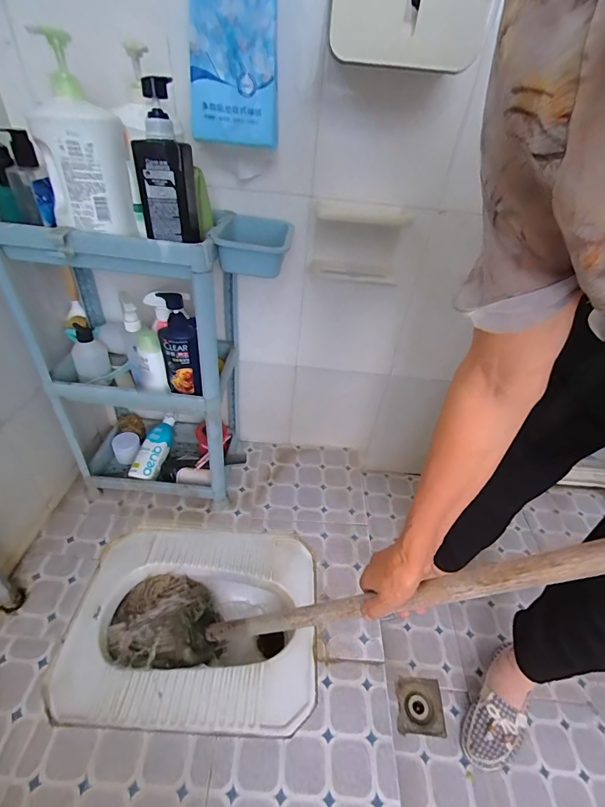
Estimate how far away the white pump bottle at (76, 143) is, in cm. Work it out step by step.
Edges: (43, 25), (107, 233)
True size ~ 31.5 cm
Size in the image = sqrt((107 - 43)**2 + (233 - 25)**2) = 218 px
Focal length ~ 370 px
Depth = focal length * true size / size in the image = 370 * 31.5 / 218 = 53.5 cm
